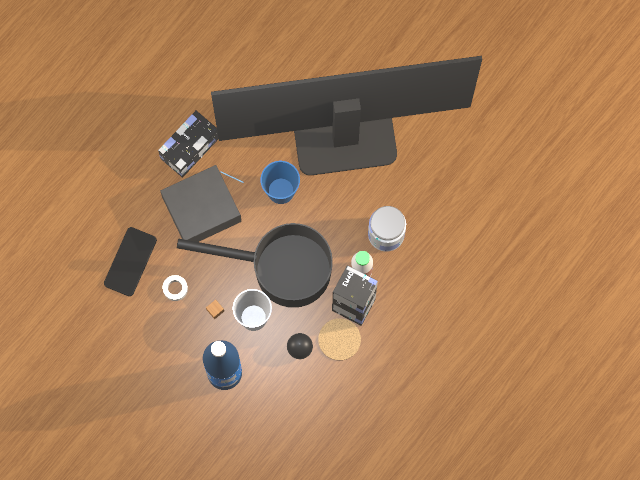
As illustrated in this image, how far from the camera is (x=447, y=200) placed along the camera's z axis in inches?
184.73

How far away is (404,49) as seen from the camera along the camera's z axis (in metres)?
4.771

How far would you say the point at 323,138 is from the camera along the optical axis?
15.464 feet

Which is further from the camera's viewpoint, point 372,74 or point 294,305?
point 294,305

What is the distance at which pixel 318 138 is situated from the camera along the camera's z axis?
471.3cm

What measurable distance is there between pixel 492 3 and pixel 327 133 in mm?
484

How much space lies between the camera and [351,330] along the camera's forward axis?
4622 mm

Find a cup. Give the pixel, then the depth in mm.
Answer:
(280, 181), 4697 mm

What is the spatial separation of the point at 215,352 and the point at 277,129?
564 mm

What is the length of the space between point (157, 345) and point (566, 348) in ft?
2.918

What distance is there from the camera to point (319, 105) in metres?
4.469

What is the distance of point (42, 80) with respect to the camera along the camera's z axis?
187.15 inches

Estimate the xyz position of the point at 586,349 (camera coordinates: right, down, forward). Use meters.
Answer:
(0.579, 0.238, 4.617)

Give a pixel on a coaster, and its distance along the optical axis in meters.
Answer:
(339, 339), 4.618 meters

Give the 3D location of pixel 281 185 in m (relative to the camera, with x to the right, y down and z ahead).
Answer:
(-0.085, -0.120, 4.695)

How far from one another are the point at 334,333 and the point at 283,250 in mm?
216

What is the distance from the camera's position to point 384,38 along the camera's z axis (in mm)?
4776
